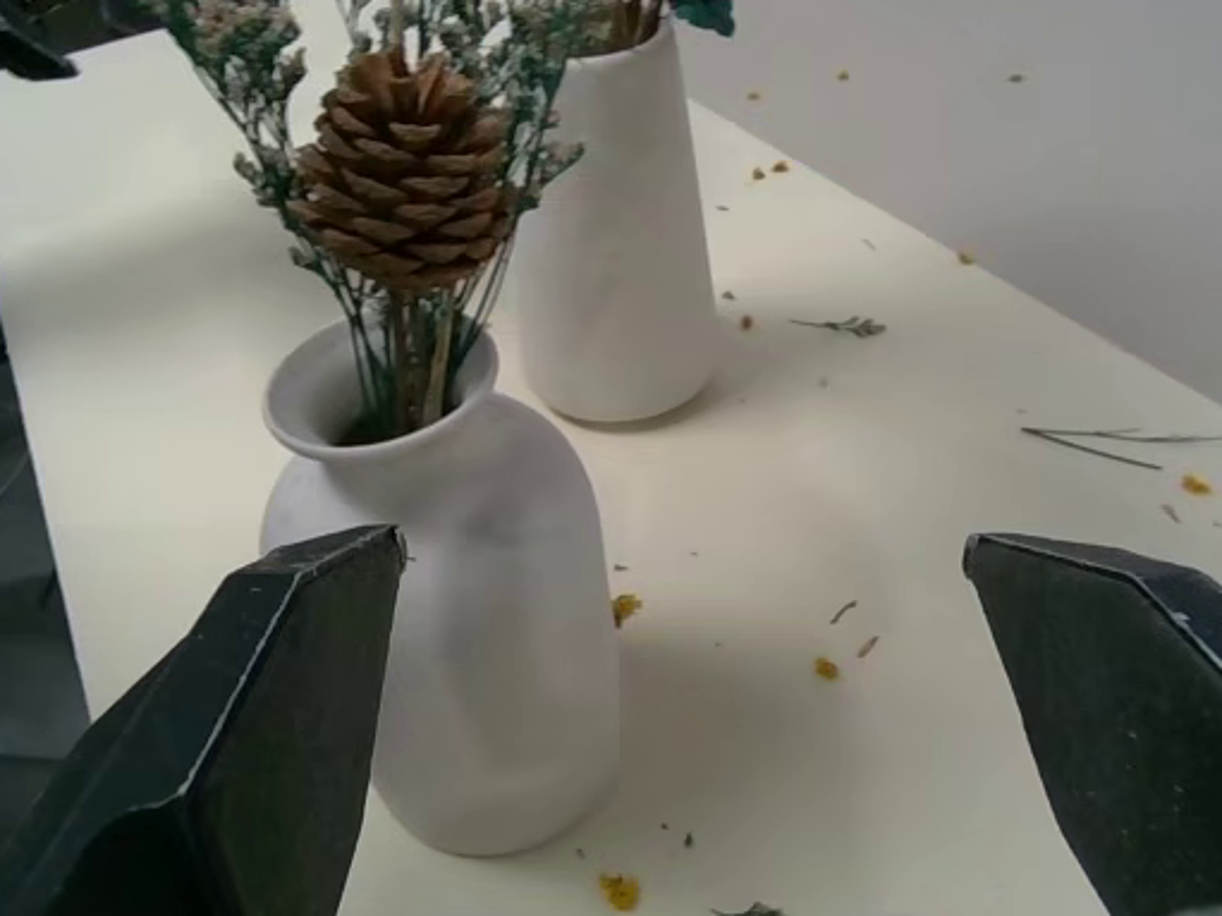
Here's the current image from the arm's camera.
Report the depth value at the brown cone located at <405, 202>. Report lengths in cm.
approximately 15.8 centimeters
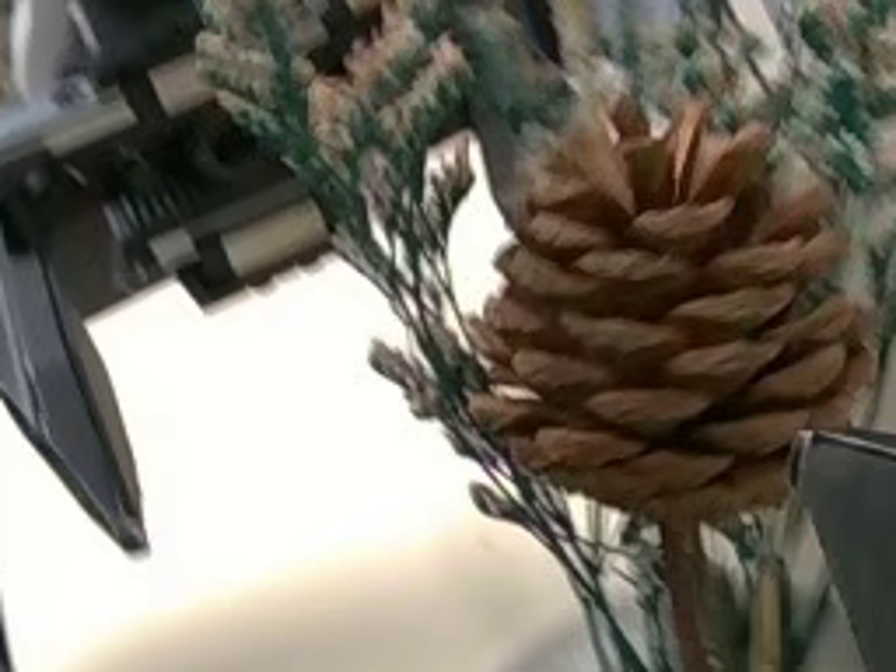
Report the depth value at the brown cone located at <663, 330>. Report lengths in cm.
approximately 14.0 centimeters
